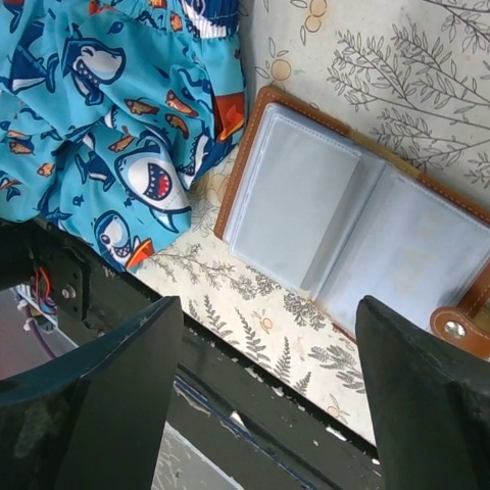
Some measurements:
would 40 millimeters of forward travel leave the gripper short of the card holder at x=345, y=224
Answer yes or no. yes
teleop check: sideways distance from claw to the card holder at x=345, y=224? right by 41 millimeters
